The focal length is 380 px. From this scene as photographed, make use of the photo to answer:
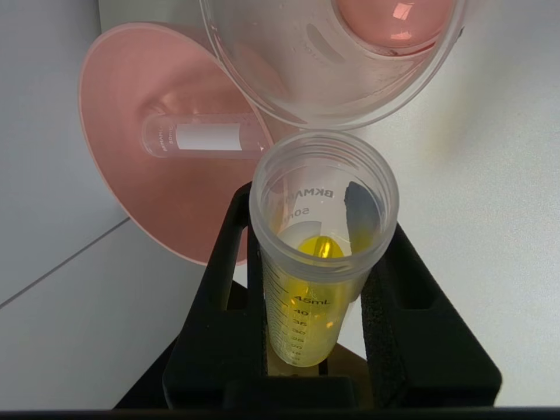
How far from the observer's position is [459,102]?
199mm

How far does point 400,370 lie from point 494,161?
177 millimetres

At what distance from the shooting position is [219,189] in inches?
11.33

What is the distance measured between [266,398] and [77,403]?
57.4 centimetres

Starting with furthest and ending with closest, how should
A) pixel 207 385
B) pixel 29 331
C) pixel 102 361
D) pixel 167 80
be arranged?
1. pixel 102 361
2. pixel 29 331
3. pixel 167 80
4. pixel 207 385

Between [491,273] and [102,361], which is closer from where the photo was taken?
[491,273]

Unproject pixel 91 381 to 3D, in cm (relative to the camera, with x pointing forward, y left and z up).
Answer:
(52.1, 26.3, -24.0)

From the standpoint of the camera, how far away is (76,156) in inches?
12.87

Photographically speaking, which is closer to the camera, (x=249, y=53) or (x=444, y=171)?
(x=249, y=53)

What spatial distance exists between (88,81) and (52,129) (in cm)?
9.8

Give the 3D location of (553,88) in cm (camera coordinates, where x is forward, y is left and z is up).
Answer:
(17.6, -12.8, 5.7)

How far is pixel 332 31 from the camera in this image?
0.190 meters

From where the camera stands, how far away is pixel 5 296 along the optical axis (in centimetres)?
32.3

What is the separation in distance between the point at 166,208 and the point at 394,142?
16.6 cm

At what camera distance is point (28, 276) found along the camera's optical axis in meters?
0.338

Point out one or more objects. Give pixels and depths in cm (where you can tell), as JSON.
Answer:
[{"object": "empty clear tube", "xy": [203, 136]}, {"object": "pink bowl", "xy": [140, 175], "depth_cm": 27.4}, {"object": "beaker", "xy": [337, 64]}]

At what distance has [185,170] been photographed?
287 millimetres

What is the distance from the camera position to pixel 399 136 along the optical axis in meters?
0.224
